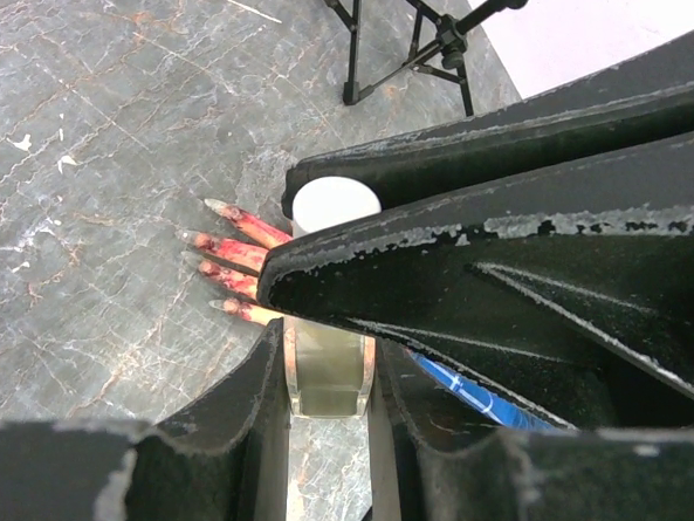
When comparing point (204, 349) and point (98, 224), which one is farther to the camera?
point (204, 349)

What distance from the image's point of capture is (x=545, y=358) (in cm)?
10.3

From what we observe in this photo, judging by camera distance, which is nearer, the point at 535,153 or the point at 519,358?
the point at 535,153

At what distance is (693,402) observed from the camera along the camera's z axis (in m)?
0.088

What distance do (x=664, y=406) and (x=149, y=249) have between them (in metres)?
0.310

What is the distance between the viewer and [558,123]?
7.9 cm

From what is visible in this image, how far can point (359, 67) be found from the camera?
51.6cm

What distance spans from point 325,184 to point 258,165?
330mm

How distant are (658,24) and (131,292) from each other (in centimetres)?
66.4

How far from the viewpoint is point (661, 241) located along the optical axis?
7.4 cm

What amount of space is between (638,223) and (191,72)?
38.7 cm

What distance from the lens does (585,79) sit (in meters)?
0.082

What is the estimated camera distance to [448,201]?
0.076m

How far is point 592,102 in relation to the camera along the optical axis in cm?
7.9

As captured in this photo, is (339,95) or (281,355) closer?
(281,355)

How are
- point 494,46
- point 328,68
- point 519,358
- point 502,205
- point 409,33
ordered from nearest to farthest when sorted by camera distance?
1. point 502,205
2. point 519,358
3. point 328,68
4. point 409,33
5. point 494,46

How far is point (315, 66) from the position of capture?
475 millimetres

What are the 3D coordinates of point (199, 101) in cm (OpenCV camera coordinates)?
(-11.3, -12.2, 38.7)

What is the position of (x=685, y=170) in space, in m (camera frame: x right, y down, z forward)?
(0.043, -0.011, 0.065)

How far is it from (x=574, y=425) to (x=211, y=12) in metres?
0.424

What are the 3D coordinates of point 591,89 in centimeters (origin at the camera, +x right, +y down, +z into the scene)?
(3.9, -2.7, 8.0)

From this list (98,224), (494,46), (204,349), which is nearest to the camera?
(98,224)

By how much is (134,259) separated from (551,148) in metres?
0.301
